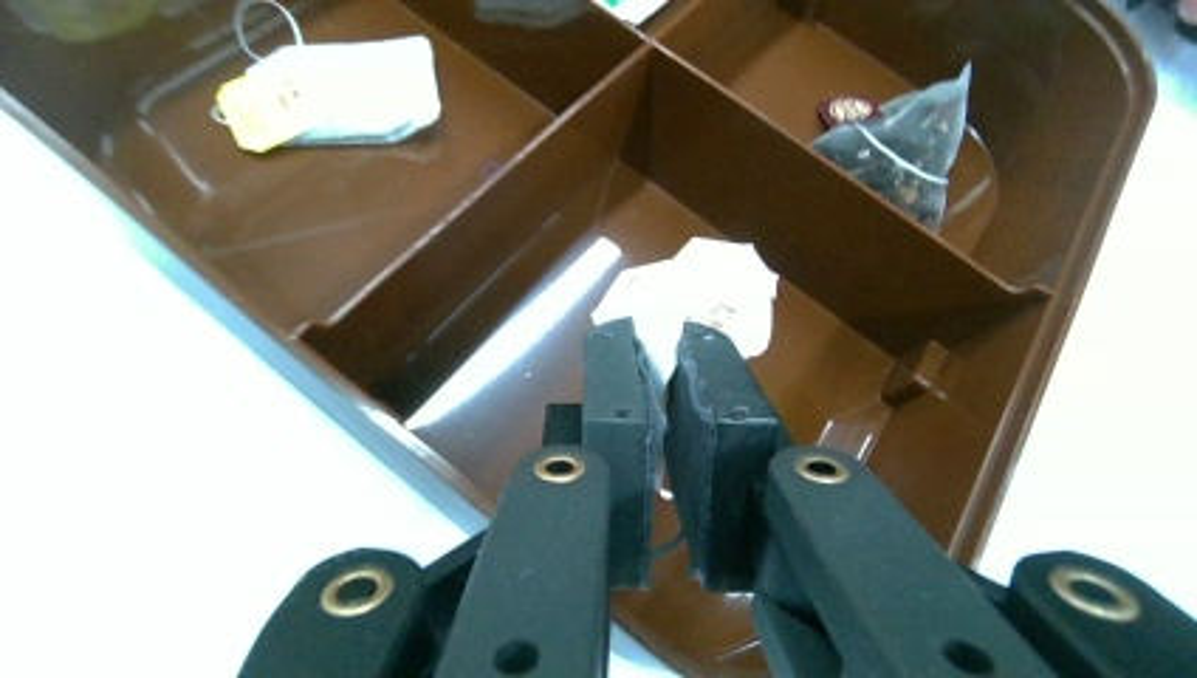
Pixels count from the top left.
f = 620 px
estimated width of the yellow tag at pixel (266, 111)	2 centimetres.
